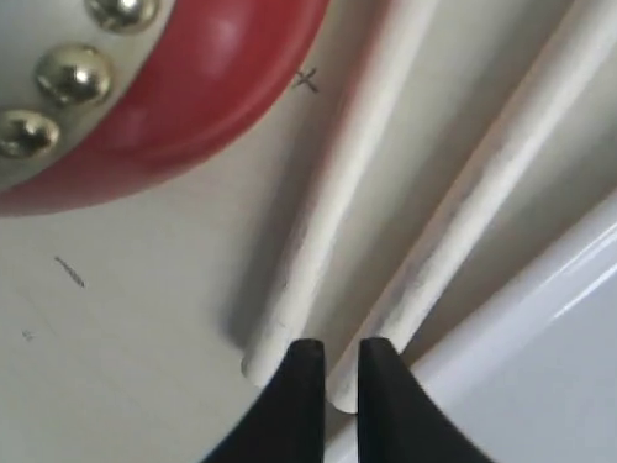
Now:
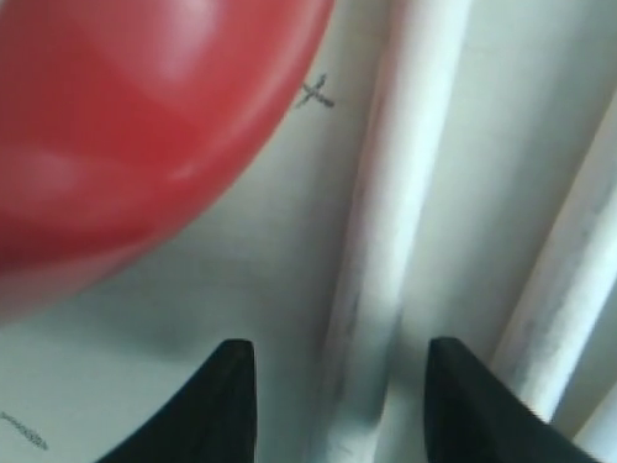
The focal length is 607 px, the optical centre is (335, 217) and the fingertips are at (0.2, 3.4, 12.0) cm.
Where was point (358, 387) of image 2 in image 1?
[298, 287]
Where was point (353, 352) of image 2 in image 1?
[298, 264]
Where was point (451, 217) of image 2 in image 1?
[379, 186]
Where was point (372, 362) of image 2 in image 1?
[310, 273]
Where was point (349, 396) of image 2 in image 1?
[291, 292]
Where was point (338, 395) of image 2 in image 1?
[284, 288]
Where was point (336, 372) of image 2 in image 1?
[284, 273]
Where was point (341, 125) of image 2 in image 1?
[320, 106]
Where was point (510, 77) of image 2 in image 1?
[438, 98]
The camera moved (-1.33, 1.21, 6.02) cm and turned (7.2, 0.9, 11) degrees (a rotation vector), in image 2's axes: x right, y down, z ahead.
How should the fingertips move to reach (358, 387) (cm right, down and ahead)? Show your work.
Same point in image 1: (298, 287)
Lens distortion: small
With the camera's turn undone = (298, 287) rotated by (-7.2, -0.9, -11) degrees = (309, 372)
Disparity in x = 309 - 358 = -49 px
Pixels from centre = 309 - 335 = -26 px
Depth = (focal length * move right - pixels from centre * move ahead) / disparity = (607 * (-1.33) - (-26) * 6.02) / (-49) = (-807.31 - (-156.52)) / (-49) = -650.79 / (-49) = 13.3 cm
Right of the camera = (x - centre x) * depth / focal length = (358 - 335) * 13.3 / 607 = 0.5 cm
Down from the camera = (y - centre y) * depth / focal length = (387 - 217) * 13.3 / 607 = 3.7 cm
Offset = (right, down, depth) - fingertips = (0.5, 3.7, 13.3) - (0.2, 3.4, 12.0) = (0.3, 0.3, 1.3) cm
Between the fingers? maybe
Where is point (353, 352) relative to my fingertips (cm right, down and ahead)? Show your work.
Same point in image 1: (298, 264)
Lens distortion: small
With the camera's turn undone = (298, 264) rotated by (-7.2, -0.9, -11) degrees = (305, 349)
Disparity in x = 305 - 353 = -48 px
Pixels from centre = 305 - 335 = -30 px
Depth = (focal length * move right - pixels from centre * move ahead) / disparity = (607 * (-1.33) - (-30) * 6.02) / (-48) = (-807.31 - (-180.6)) / (-48) = -626.71 / (-48) = 13.1 cm
Right of the camera = (x - centre x) * depth / focal length = (353 - 335) * 13.1 / 607 = 0.4 cm
Down from the camera = (y - centre y) * depth / focal length = (352 - 217) * 13.1 / 607 = 2.9 cm
Offset = (right, down, depth) - fingertips = (0.4, 2.9, 13.1) - (0.2, 3.4, 12.0) = (0.2, -0.5, 1.1) cm
Between the fingers? maybe
